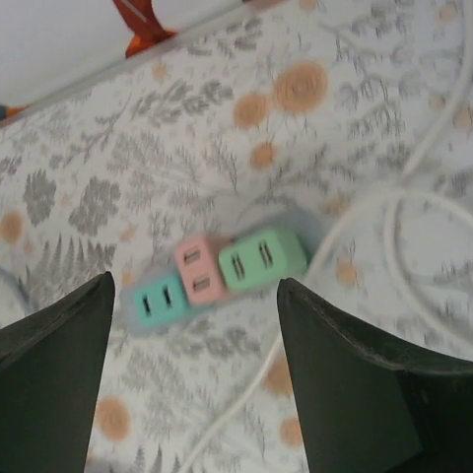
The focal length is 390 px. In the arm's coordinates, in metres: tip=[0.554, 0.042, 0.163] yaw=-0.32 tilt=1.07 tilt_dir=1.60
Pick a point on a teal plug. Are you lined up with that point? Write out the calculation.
Teal plug: pixel (271, 255)
Where the gripper would land if lowered straight down: (269, 281)
Gap right in the image: about 0.002 m
Gap up in the image: about 0.014 m
Image right, in the arm's axes = (cos(yaw), sin(yaw)) = (cos(-0.32), sin(-0.32)) = (0.949, -0.315)
Image up, in the arm's axes = (-sin(yaw), cos(yaw)) = (0.315, 0.949)
Move = gap right * image right + gap up * image up = 0.002 * (0.949, -0.315) + 0.014 * (0.315, 0.949) = (0.006, 0.013) m
Goal = tip + move = (0.554, 0.042) + (0.006, 0.013) = (0.560, 0.055) m
Distance to move = sqrt(0.006^2 + 0.013^2) = 0.014 m
Lined up (within 0.02 m)? 0.014 < 0.02, so yes
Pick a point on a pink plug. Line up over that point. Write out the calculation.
Pink plug: pixel (196, 251)
Where the gripper would land if lowered straight down: (269, 281)
Gap right in the image: about -0.048 m
Gap up in the image: about 0.018 m
Image right, in the arm's axes = (cos(yaw), sin(yaw)) = (cos(-0.32), sin(-0.32)) = (0.949, -0.315)
Image up, in the arm's axes = (-sin(yaw), cos(yaw)) = (0.315, 0.949)
Move = gap right * image right + gap up * image up = -0.048 * (0.949, -0.315) + 0.018 * (0.315, 0.949) = (-0.040, 0.032) m
Goal = tip + move = (0.554, 0.042) + (-0.040, 0.032) = (0.514, 0.074) m
Distance to move = sqrt((-0.040)^2 + 0.032^2) = 0.051 m
Already lined up (within 0.02 m)? 0.051 >= 0.02, so no
